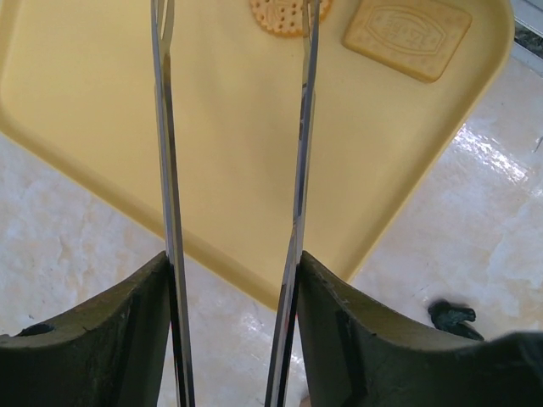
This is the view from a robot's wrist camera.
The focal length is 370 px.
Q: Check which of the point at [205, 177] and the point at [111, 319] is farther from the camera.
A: the point at [205, 177]
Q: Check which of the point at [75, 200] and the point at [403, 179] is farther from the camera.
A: the point at [75, 200]
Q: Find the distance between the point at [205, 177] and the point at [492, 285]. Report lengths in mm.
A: about 192 mm
